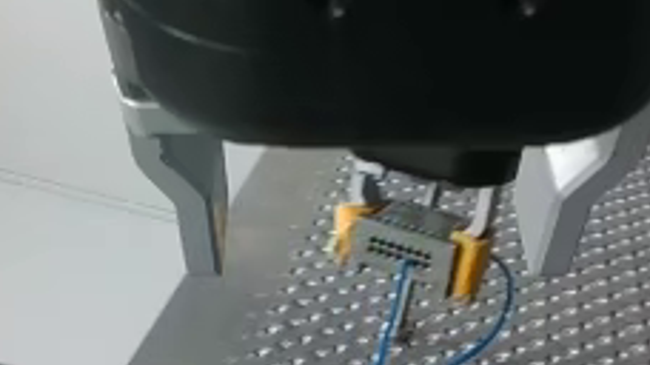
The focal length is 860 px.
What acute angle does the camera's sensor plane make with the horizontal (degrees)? 59 degrees
